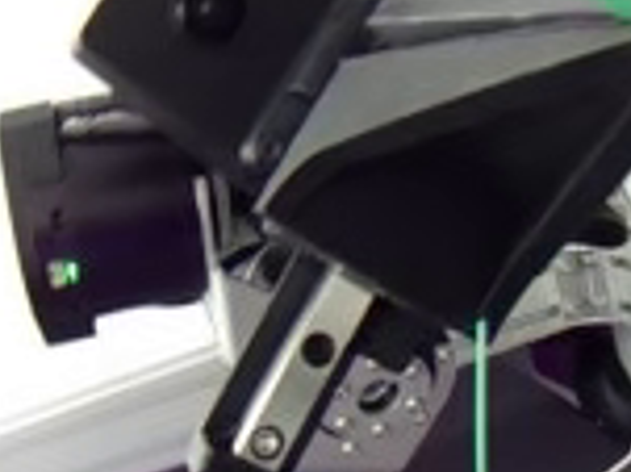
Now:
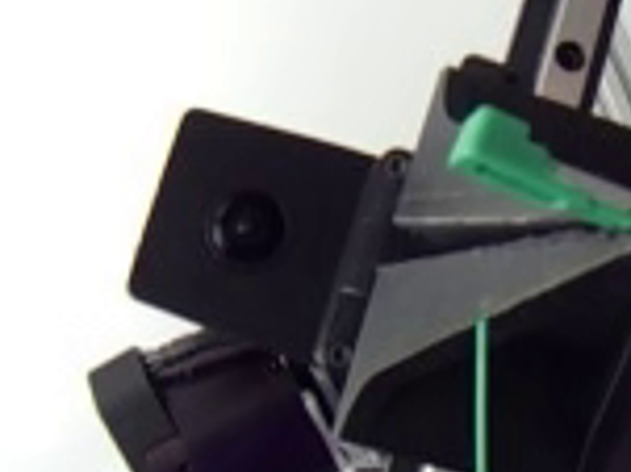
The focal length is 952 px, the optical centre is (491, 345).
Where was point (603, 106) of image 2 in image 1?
hidden
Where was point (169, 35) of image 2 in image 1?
out of view
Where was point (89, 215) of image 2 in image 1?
hidden
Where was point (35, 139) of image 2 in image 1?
out of view
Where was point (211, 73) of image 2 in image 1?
hidden
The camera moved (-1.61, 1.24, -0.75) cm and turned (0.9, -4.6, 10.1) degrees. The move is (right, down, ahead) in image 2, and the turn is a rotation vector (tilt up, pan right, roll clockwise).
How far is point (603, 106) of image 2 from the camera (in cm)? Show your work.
In image 1: hidden, so can't triangulate
Depth ~ 80.0 cm
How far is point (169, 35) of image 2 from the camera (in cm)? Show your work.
In image 1: out of view, so can't triangulate
Depth ~ 69.3 cm
